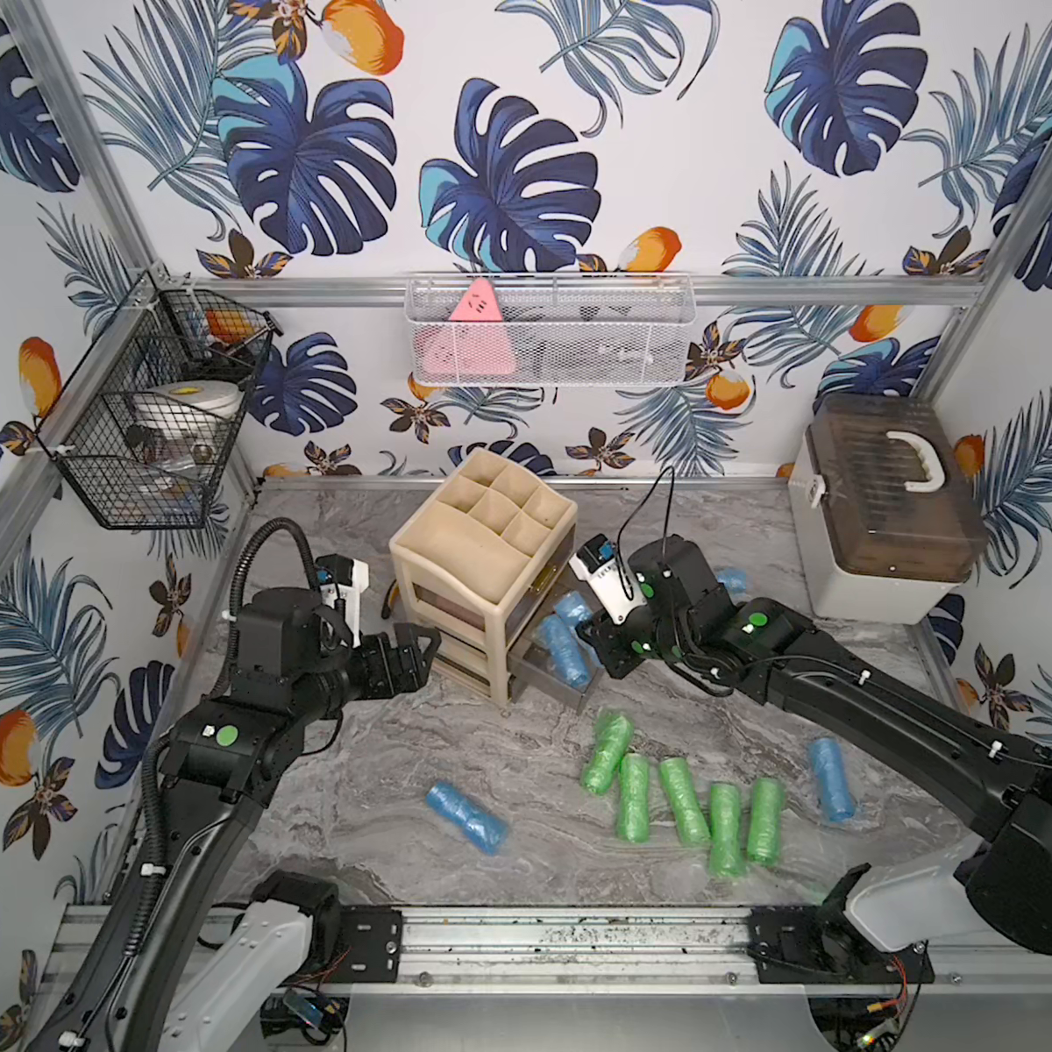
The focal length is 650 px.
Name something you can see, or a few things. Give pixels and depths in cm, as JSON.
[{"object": "pink triangle sponge", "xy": [469, 344], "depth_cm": 89.1}, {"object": "brown lidded storage box", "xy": [885, 497], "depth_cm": 100.6}, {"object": "black wire basket", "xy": [146, 429], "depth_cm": 81.9}, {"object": "white wire shelf basket", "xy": [500, 330], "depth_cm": 93.4}, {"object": "white bowl in basket", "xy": [191, 409], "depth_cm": 80.7}]
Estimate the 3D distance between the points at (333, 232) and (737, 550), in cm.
80.9
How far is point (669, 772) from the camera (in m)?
0.870
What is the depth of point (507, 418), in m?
1.188
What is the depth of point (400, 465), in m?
1.279
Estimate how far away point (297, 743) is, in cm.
53.2
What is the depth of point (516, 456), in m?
1.253
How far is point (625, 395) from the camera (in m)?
1.143
